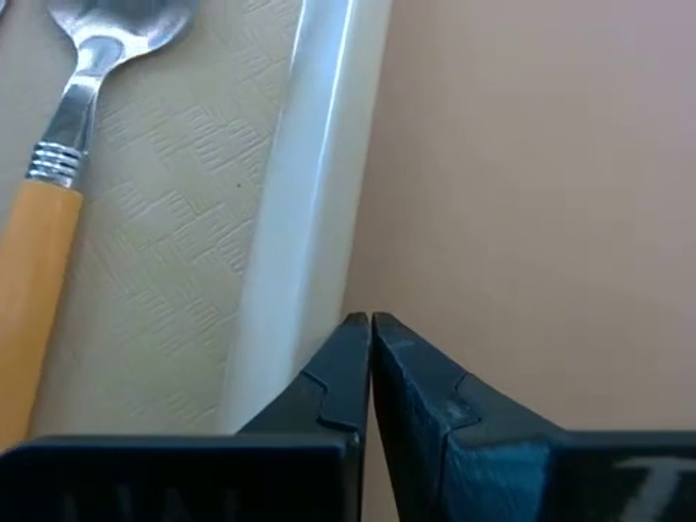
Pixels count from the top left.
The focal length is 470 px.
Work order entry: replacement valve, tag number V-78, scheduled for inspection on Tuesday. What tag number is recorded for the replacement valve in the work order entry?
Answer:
V-78
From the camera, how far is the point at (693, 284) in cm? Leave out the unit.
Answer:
15
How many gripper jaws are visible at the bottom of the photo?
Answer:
Two gripper jaws
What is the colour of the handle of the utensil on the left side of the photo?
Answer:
Orange-yellow
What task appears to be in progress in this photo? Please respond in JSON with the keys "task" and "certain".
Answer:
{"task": "possibly handling a utensil or positioning the gripper near it", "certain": false}
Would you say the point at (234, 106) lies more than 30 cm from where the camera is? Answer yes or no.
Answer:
no
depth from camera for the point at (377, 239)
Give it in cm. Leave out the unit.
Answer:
14
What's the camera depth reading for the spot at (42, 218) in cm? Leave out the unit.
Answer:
11
